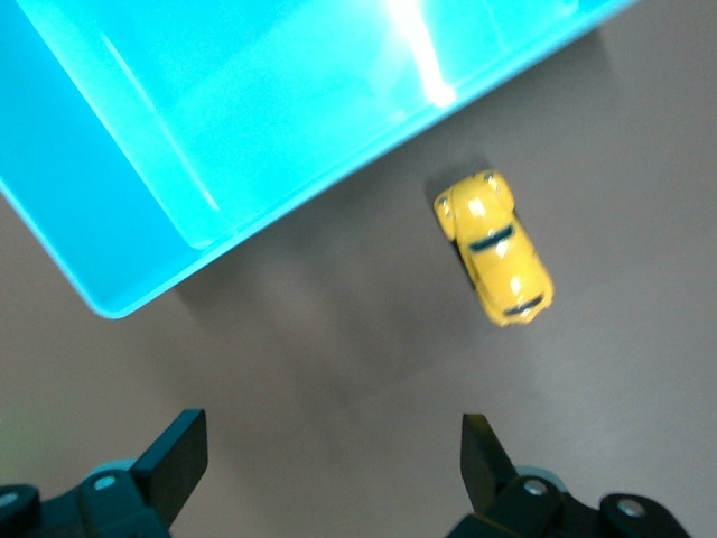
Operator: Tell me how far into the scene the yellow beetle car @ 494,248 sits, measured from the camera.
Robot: approximately 270 mm
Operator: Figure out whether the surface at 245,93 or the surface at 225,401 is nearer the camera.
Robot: the surface at 245,93
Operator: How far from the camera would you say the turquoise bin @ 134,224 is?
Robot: approximately 289 mm
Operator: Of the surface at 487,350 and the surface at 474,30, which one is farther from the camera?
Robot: the surface at 487,350
